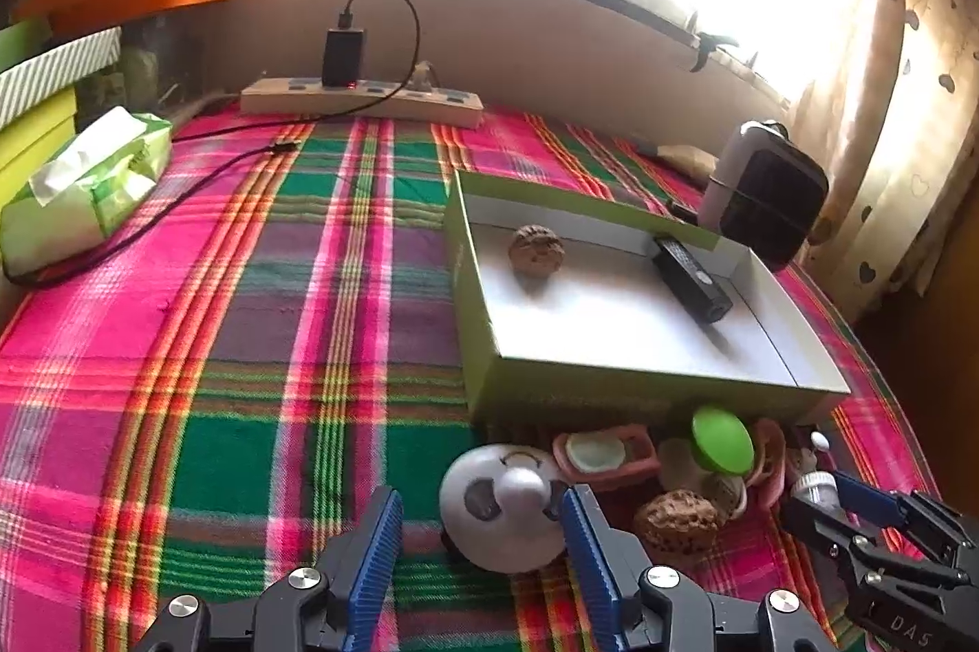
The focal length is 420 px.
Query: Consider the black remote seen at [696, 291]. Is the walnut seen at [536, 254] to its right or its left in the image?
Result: left
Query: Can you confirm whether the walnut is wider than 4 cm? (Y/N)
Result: N
